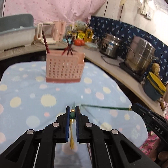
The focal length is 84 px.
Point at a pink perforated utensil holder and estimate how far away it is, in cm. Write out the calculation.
Position in the image: (64, 68)
Opposite edges: (46, 65), (84, 67)
Size in the image = sqrt((84 - 46)^2 + (67 - 65)^2) = 38 px
Actual size ≈ 17.9 cm
Distance = focal length * actual size / size in the image = 84 * 17.9 / 38 = 39.6 cm
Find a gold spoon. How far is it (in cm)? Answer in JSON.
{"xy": [71, 136], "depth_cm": 23.5}
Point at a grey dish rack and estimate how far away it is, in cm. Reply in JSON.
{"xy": [13, 36], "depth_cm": 44.5}
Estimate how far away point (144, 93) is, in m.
0.478
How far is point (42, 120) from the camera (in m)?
0.255
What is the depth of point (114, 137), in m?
0.053
